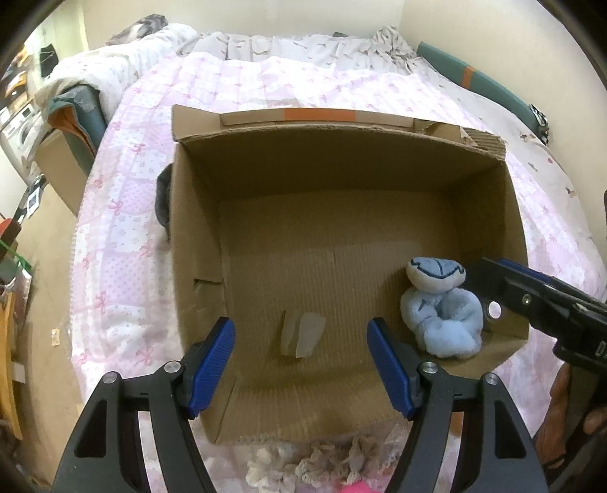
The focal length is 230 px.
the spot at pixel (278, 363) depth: 0.195 metres
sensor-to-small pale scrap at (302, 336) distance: 0.191 metres
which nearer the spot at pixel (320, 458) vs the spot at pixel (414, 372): The spot at pixel (414, 372)
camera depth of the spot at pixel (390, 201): 0.232 metres
